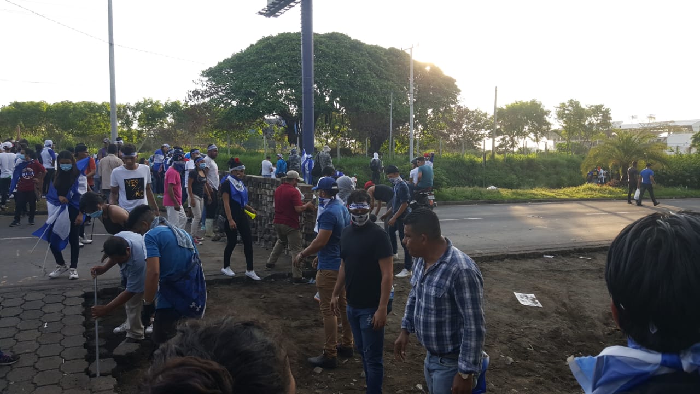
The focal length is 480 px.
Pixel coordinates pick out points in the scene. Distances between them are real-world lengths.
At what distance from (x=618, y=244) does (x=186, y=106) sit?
40270mm

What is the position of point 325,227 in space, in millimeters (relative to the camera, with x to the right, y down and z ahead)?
(-260, 330, 5109)

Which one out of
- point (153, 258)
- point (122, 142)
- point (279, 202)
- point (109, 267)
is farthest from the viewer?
point (122, 142)

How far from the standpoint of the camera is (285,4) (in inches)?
615

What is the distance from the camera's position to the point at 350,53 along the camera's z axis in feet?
107

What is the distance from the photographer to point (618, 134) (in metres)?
28.2

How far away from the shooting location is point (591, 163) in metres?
29.2

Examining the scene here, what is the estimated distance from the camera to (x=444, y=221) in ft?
47.1

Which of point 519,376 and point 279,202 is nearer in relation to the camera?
point 519,376

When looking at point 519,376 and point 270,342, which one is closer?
point 270,342

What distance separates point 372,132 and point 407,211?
96.6ft

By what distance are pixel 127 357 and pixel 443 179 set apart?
20.0 meters

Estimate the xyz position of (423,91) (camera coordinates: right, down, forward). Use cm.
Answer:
(582, -840, 3819)

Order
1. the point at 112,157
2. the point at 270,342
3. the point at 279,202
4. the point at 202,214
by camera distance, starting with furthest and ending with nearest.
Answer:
the point at 202,214 → the point at 112,157 → the point at 279,202 → the point at 270,342

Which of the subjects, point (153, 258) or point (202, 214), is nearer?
point (153, 258)

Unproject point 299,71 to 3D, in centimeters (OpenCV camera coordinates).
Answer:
(-321, -792, 3036)

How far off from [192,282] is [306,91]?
9303 mm

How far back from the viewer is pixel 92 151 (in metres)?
31.5

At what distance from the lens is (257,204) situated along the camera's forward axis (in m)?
9.70

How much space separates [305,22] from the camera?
40.9ft

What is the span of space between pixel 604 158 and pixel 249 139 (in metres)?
39.2

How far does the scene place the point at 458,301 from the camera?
2.89 m

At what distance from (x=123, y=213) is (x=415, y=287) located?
3.22 meters
